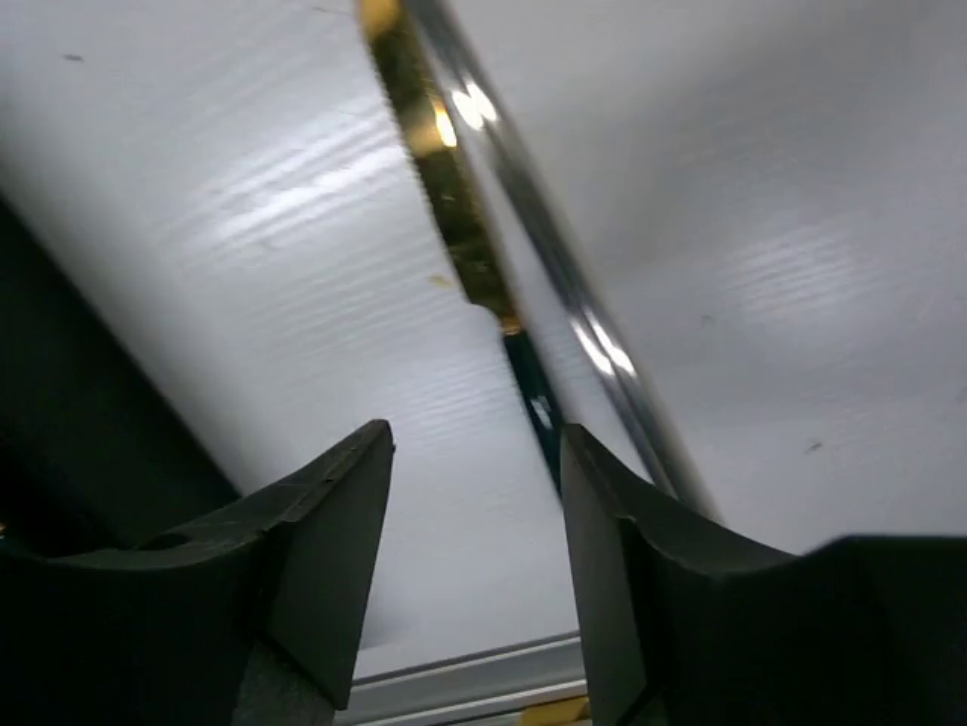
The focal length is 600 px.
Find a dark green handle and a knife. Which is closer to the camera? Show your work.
Dark green handle: pixel (535, 389), depth ≈ 20.0 cm
Knife: pixel (425, 121), depth ≈ 16.8 cm
Compare the depths: 16.8 < 20.0
Closer: knife
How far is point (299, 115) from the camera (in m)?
0.17
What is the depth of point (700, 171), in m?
0.17
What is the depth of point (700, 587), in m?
0.04
